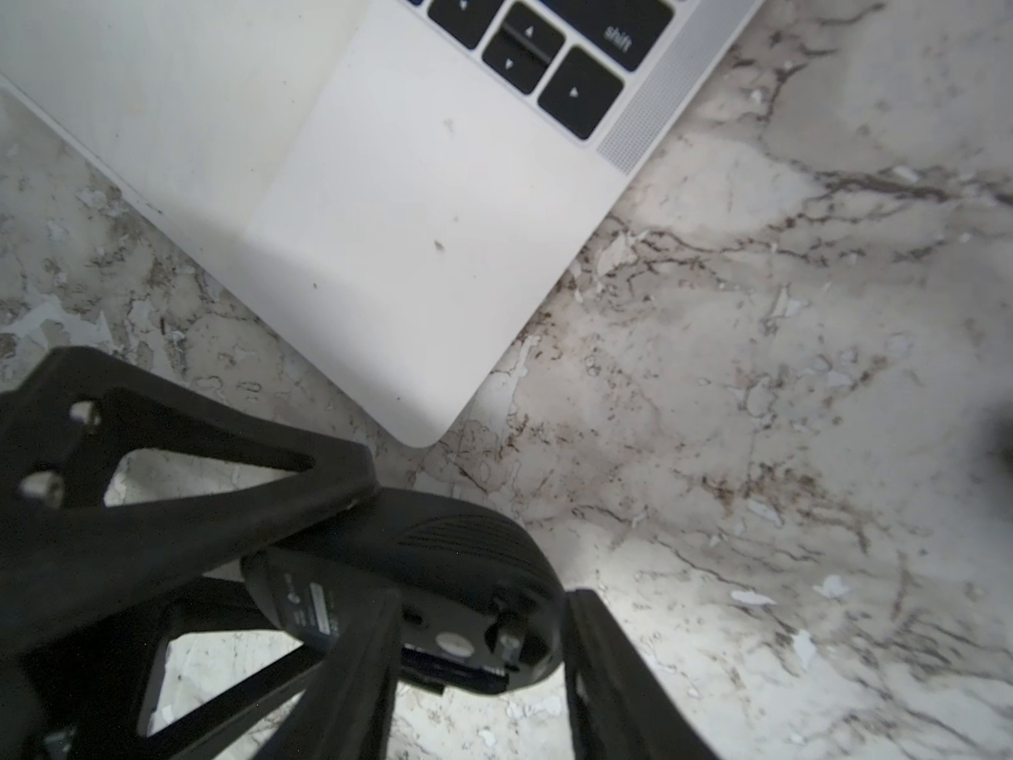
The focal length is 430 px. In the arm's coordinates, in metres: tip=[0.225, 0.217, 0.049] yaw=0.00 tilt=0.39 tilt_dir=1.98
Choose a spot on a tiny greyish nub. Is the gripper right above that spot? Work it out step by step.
Tiny greyish nub: pixel (507, 640)
Going straight down, the gripper lands at: (478, 596)
Error right in the image ≈ 0.007 m
Error up in the image ≈ -0.010 m
Image right, in the arm's axes = (cos(yaw), sin(yaw)) = (cos(0.00), sin(0.00)) = (1.000, 0.000)
Image up, in the arm's axes = (-sin(yaw), cos(yaw)) = (0.000, 1.000)
Move = error right × image right + error up × image up = 0.007 × (1.000, 0.000) + (-0.010) × (0.000, 1.000) = (0.007, -0.010) m
Goal = tip + move = (0.225, 0.217) + (0.007, -0.010) = (0.232, 0.207) m
Distance to move = √(0.007² + (-0.010)²) = 0.012 m
Lined up (within 0.02 m)? 0.012 < 0.02, so yes
